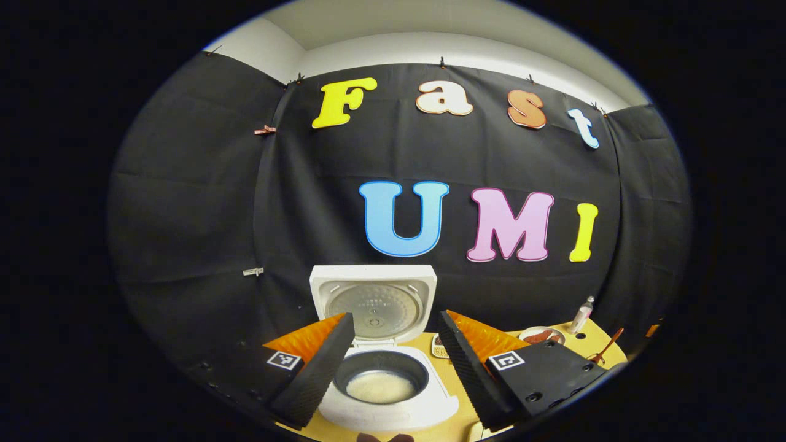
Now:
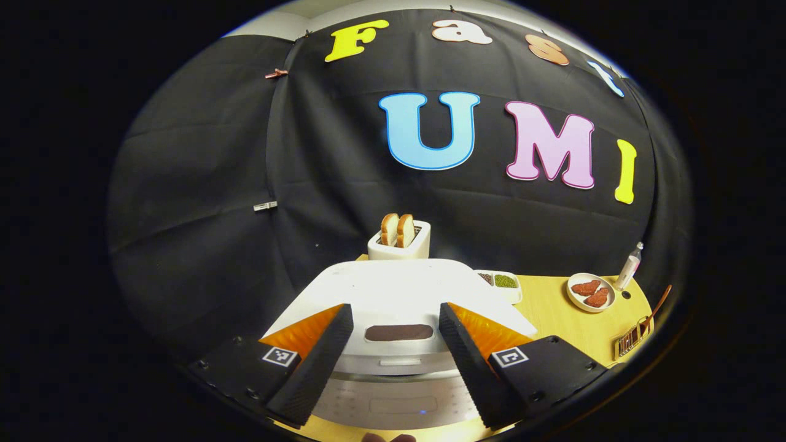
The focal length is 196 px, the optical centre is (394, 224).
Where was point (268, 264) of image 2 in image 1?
[255, 320]
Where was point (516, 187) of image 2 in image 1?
[475, 267]
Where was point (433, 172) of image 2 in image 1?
[403, 257]
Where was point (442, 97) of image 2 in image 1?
[415, 187]
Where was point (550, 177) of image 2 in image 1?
[505, 256]
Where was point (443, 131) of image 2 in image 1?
[414, 222]
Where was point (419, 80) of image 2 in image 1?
[396, 166]
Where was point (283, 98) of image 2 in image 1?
[270, 162]
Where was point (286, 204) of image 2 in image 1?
[271, 271]
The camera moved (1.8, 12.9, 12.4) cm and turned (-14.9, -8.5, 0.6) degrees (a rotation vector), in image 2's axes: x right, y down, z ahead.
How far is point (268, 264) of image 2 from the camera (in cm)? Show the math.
Match in image 1: (255, 320)
Lens distortion: too large to triangulate
Depth by eye ≈ 74.2 cm
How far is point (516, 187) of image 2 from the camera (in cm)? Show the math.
Match in image 1: (475, 267)
Lens distortion: too large to triangulate
Depth by eye ≈ 49.0 cm
